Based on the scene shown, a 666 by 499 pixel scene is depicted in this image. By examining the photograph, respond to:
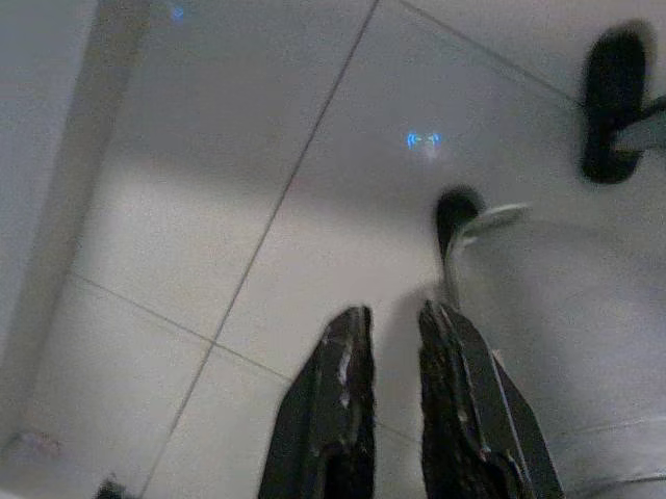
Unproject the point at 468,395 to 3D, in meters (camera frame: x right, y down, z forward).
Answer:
(0.023, 0.026, 0.074)

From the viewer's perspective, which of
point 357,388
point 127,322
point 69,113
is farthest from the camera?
point 127,322

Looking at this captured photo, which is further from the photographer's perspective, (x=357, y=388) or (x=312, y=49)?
(x=312, y=49)

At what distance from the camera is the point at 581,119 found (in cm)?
57.2

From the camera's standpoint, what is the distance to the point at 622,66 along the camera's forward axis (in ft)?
1.760

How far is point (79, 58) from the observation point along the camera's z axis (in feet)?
1.723

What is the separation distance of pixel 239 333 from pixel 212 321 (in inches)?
1.92

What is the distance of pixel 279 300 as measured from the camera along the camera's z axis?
68.6cm

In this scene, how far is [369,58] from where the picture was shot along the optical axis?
58.7 cm

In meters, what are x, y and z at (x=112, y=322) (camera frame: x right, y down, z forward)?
(-0.394, 0.129, 0.738)

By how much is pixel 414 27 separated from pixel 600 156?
11.94 inches

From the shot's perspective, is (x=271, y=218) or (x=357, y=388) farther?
(x=271, y=218)

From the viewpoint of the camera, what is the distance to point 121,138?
63.8cm

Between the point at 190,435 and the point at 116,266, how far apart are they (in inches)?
13.44

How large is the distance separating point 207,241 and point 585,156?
22.23 inches

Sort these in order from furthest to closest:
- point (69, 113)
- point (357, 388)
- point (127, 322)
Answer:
1. point (127, 322)
2. point (69, 113)
3. point (357, 388)

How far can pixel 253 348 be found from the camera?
2.339 ft

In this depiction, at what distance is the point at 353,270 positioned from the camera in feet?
2.158

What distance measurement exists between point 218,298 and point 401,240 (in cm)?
31.2

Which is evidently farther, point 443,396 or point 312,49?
point 312,49

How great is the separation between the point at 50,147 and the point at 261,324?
1.275 feet

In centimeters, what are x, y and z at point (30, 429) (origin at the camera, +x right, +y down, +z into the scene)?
(-60.0, 35.3, 82.4)

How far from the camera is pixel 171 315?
71.1 centimetres
